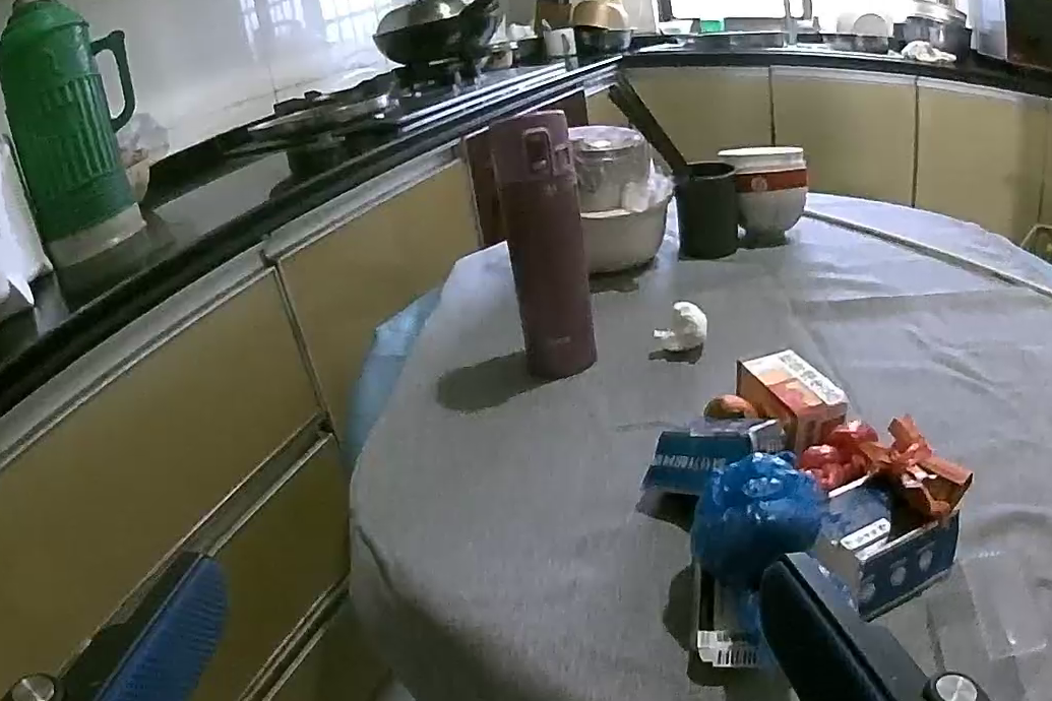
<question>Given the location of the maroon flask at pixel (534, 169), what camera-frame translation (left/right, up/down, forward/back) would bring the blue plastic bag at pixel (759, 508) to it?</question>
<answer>97 millimetres left, 218 millimetres up, 169 millimetres forward</answer>
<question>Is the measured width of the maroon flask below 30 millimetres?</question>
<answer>no</answer>
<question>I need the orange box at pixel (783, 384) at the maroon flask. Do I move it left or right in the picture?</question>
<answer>left</answer>
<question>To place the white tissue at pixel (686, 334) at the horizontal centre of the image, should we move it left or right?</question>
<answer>left</answer>
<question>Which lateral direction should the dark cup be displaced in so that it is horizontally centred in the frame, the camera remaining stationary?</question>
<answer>left</answer>
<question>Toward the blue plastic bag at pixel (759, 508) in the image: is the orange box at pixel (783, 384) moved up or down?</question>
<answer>down</answer>
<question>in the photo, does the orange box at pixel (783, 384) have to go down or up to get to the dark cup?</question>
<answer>up</answer>
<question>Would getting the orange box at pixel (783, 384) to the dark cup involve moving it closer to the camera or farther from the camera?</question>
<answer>farther</answer>
